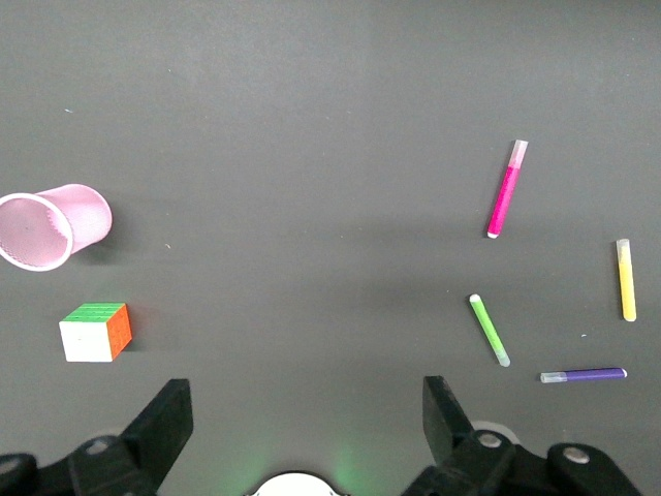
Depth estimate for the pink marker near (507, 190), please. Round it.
about 53cm
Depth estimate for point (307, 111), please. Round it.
about 50cm
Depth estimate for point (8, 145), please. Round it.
about 50cm
